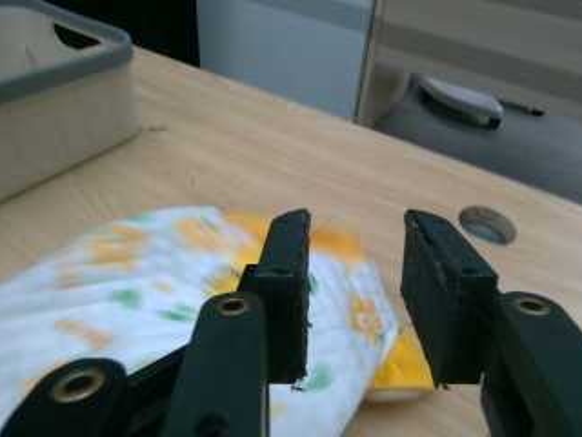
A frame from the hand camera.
What depth does the camera see the cloth at pixel (119, 272) at? No need to be exact. Answer: Approximately 218 mm
What's the depth to the spot at (388, 132)? No need to be exact. Answer: Approximately 1575 mm
Determine whether the spot at (122, 99) or the spot at (133, 321) is closer to the camera. Answer: The spot at (133, 321)
If you stretched a string from the spot at (519, 261) straight to the spot at (133, 321), how long would it be? No need to be exact. Answer: Approximately 276 mm
Is the spot at (88, 146) farther from the camera than the spot at (391, 42), or is it the other way around? Answer: The spot at (391, 42)
How do the spot at (377, 31) and the spot at (519, 261) compare, which is closer to the camera? Answer: The spot at (519, 261)
Give the 3D distance separating the cloth at pixel (119, 272) and the spot at (377, 31). No need to be exact. Answer: Approximately 1307 mm
